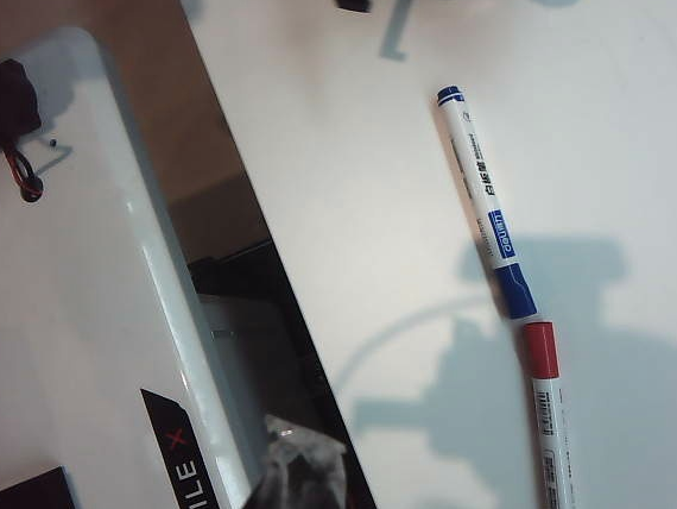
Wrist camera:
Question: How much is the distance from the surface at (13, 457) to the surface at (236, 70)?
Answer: 31.9 centimeters

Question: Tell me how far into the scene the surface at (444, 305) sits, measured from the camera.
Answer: 33.5 centimeters

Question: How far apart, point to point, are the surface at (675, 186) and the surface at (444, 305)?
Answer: 14.9 centimeters

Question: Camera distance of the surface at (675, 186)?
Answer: 30.9 centimeters

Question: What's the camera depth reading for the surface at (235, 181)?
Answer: 116.0 centimeters

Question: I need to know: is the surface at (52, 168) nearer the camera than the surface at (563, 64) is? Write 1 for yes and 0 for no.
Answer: 0

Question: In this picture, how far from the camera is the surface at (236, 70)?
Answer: 37.3 centimeters

